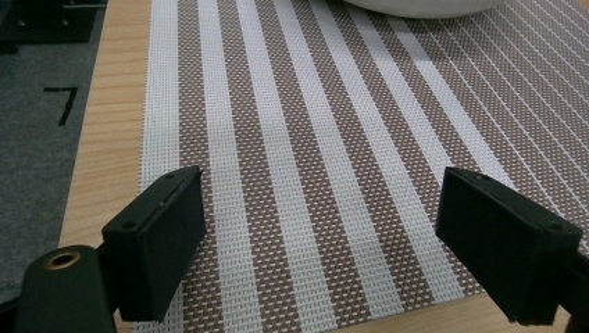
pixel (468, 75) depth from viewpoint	0.165 m
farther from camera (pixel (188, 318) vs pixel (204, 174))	pixel (204, 174)
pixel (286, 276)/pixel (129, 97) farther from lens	pixel (129, 97)
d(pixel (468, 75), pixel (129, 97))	0.173 m
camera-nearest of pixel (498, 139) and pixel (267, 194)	pixel (267, 194)
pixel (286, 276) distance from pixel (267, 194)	0.031 m
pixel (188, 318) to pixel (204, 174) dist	0.050 m
